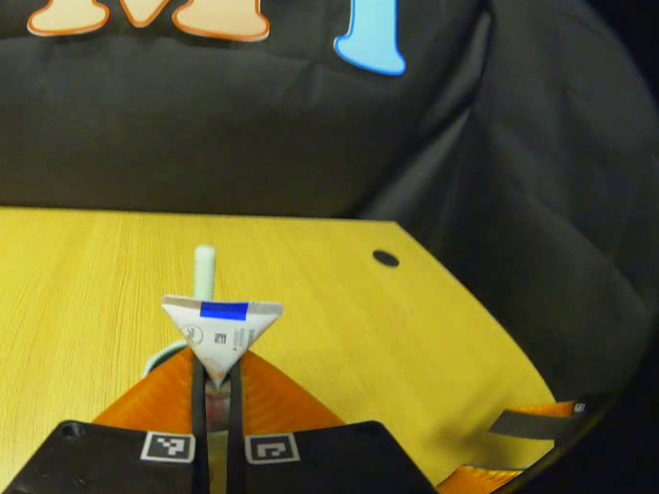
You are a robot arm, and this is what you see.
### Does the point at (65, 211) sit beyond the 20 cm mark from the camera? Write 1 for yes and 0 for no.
1

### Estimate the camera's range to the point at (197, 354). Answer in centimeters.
About 11.6 cm.

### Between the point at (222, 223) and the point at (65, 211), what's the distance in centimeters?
About 27.2 cm apart.

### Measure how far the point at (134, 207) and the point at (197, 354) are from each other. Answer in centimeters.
About 40.9 cm apart.

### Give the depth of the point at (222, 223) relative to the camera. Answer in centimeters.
Depth: 49.1 cm.

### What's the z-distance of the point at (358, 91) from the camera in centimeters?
Roughly 47.0 cm from the viewpoint.

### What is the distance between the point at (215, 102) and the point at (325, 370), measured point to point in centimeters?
42.3 cm

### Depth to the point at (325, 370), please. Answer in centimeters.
About 32.9 cm.

